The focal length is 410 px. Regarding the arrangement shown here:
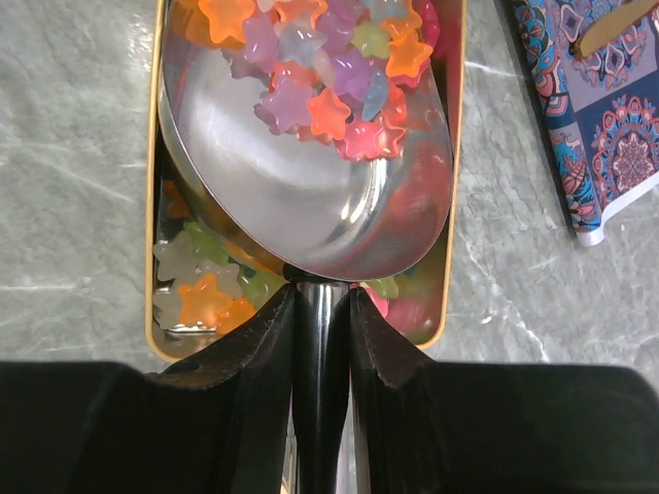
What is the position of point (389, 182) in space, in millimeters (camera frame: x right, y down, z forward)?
(22, -26, 171)

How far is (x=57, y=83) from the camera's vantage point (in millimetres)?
153

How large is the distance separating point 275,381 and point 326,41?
0.431ft

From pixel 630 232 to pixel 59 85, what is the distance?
0.379 meters

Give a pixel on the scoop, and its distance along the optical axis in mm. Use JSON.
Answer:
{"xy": [309, 196], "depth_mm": 158}

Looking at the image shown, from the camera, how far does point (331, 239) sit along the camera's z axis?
0.496 ft

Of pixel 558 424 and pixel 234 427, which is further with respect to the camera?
pixel 234 427

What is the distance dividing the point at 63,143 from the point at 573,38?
312 millimetres

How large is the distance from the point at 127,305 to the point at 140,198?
0.146 feet

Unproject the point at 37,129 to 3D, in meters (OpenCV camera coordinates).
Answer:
(-0.113, -0.044, 0.151)

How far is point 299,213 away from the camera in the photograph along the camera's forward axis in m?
0.152

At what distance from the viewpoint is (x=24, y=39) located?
148 mm

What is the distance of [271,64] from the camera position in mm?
155

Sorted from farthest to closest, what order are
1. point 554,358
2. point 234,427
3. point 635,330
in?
point 635,330 → point 554,358 → point 234,427

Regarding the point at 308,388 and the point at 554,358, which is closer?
the point at 308,388

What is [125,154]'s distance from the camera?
163 mm

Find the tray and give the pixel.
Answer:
[423,298]

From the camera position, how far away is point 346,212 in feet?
0.530

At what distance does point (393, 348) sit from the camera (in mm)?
88
